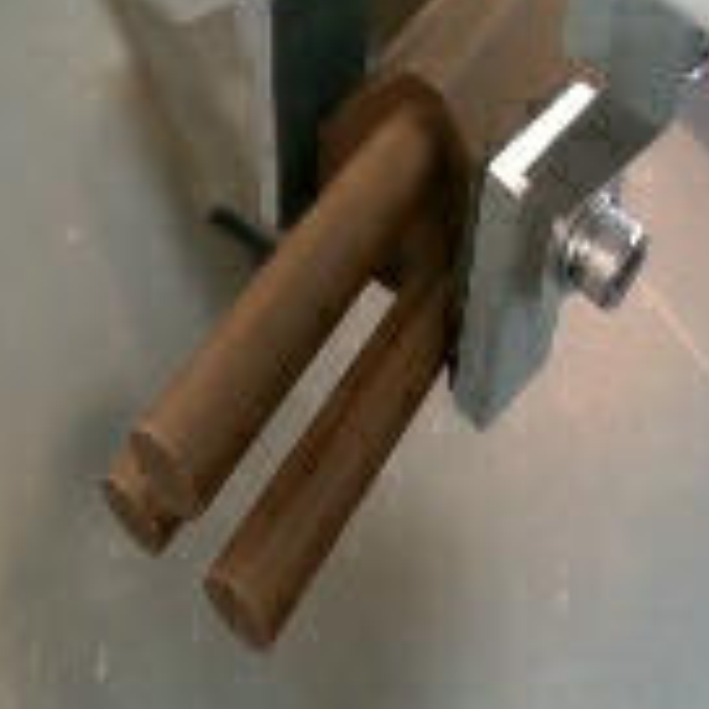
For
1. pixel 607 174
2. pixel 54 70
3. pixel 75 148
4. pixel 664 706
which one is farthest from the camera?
pixel 54 70

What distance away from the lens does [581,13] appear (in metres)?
0.107

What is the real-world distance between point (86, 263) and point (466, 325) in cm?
20.1

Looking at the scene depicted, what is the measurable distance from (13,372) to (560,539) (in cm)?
17.7

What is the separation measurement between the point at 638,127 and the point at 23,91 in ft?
0.969

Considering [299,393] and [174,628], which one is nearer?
[174,628]

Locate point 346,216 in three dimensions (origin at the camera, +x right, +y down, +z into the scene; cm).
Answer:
(-0.1, -1.5, 12.0)

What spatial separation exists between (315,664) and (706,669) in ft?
0.336

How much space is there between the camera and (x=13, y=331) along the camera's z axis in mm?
275

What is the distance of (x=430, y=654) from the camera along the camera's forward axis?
213 mm

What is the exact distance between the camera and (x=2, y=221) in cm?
30.2

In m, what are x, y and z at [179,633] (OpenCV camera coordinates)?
(-0.048, 0.057, 0.218)

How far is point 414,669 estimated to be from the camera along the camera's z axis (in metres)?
0.212

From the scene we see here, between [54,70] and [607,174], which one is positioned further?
[54,70]

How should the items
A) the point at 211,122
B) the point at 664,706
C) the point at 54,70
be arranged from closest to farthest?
the point at 664,706
the point at 211,122
the point at 54,70

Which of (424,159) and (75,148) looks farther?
(75,148)

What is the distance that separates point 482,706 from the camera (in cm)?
20.6

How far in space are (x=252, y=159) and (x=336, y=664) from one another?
152 millimetres

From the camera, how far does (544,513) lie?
0.768 feet

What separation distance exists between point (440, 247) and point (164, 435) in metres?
0.055

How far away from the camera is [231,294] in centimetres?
28.0

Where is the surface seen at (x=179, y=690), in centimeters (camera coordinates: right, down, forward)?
(-4.6, 6.6, 21.0)

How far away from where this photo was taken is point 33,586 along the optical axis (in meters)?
0.226
